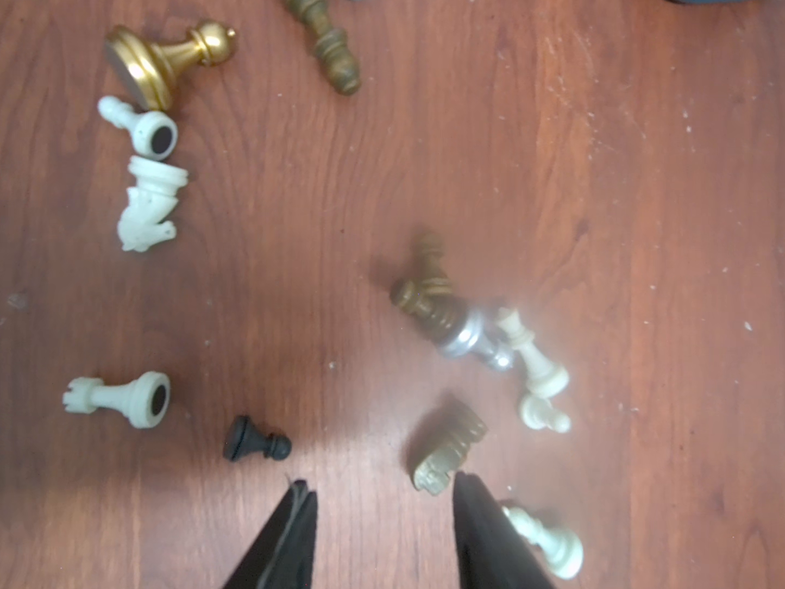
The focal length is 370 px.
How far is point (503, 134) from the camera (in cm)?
17.8
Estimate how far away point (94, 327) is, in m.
0.133
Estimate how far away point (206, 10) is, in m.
0.144
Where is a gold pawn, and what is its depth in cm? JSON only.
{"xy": [148, 65], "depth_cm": 11.9}
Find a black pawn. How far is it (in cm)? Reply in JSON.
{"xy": [246, 441], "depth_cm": 13.6}
